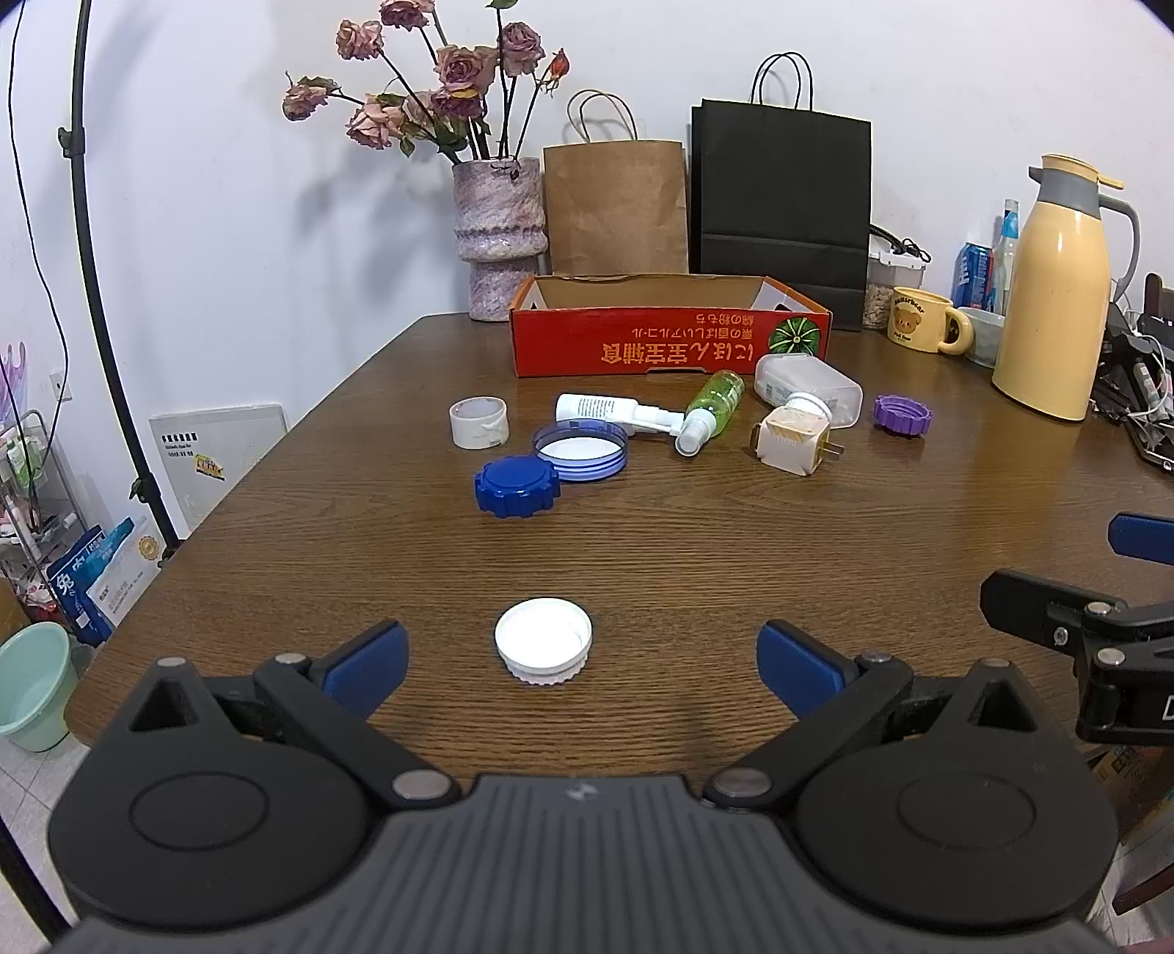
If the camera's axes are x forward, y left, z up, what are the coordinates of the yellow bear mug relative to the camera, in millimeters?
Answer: (637, -468, 239)
